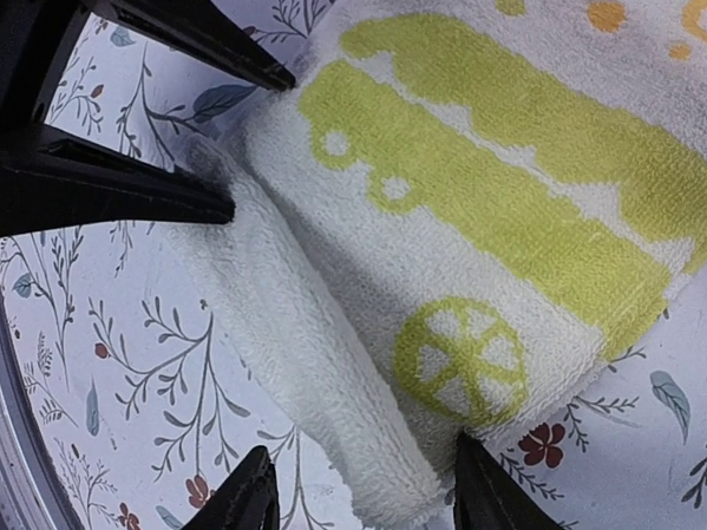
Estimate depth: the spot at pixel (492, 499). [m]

0.067 m.

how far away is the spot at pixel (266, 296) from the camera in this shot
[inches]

4.3 in.

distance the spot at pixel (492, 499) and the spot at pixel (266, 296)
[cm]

7.6 cm.

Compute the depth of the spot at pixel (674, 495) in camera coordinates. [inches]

3.0 in.

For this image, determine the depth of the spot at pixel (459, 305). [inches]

3.7 in.

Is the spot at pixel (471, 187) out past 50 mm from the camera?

Yes.

